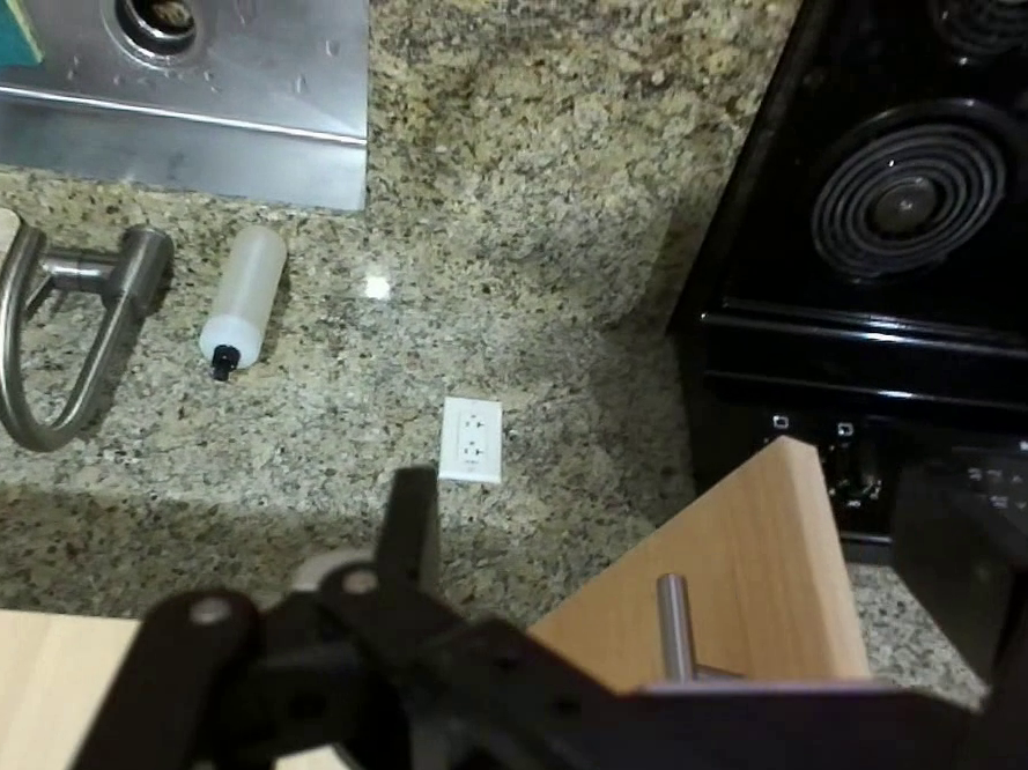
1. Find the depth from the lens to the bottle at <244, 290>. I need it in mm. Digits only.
965
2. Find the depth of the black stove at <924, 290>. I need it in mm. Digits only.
961
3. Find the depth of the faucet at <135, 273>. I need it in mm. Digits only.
1006
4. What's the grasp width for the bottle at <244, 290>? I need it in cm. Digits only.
6.1
